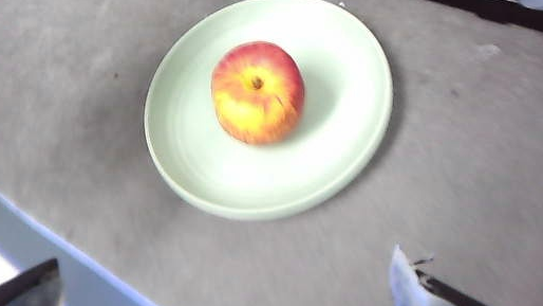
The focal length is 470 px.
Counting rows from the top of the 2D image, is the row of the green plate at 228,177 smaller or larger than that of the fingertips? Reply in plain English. The row number is smaller for the green plate at 228,177.
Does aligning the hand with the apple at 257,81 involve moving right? yes
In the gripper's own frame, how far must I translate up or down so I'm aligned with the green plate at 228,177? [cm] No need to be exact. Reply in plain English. The up/down move of the end effector in its own frame that lines it up with the green plate at 228,177 is 6 cm down.
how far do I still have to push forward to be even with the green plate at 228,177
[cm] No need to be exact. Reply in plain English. Along the gripper's pointing direction, the green plate at 228,177 lies ahead of the fingertips by 24 cm.
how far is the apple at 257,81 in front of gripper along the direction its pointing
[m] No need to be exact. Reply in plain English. Depth-wise, along the approach, the apple at 257,81 lies in front of the fingers by 0.23 m.
